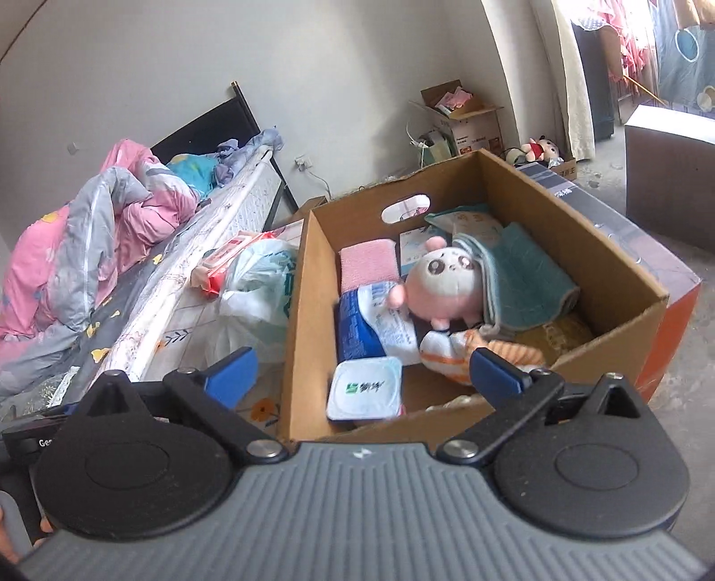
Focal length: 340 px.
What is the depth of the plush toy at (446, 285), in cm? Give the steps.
Physical size ≈ 8.6 cm
Endpoints: (427, 320), (466, 251)
Size in pixels = √((466 − 427)² + (320 − 251)²) = 79 px
Depth = focal length × physical size ÷ size in pixels = 340 × 8.6 ÷ 79 = 37.0 cm
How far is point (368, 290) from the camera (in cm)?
40.9
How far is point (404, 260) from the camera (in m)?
0.475
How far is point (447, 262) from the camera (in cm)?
34.7
